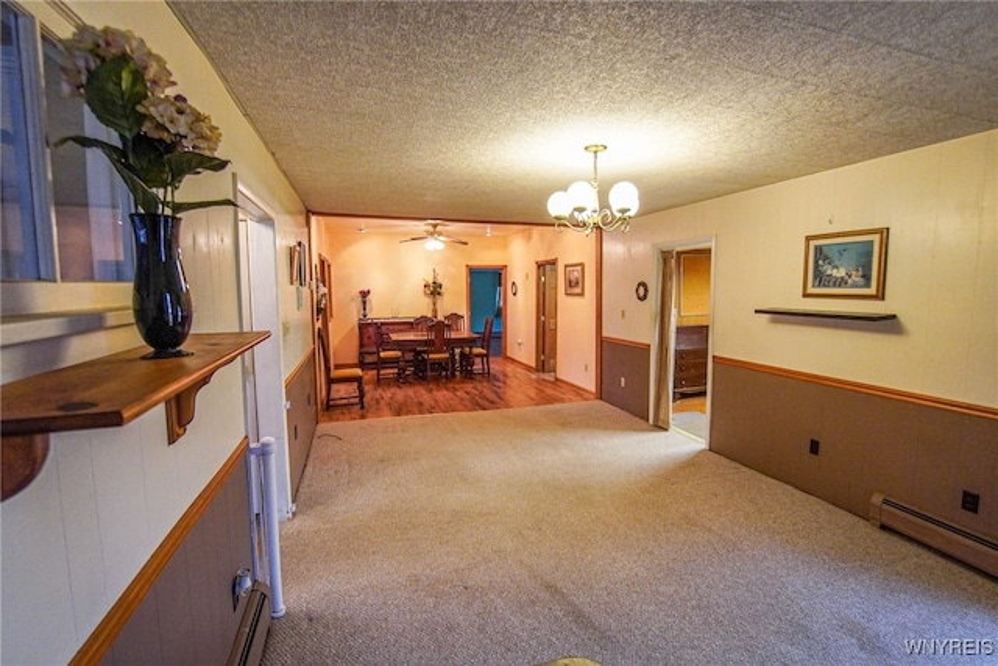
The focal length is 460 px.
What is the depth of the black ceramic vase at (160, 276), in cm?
89.9
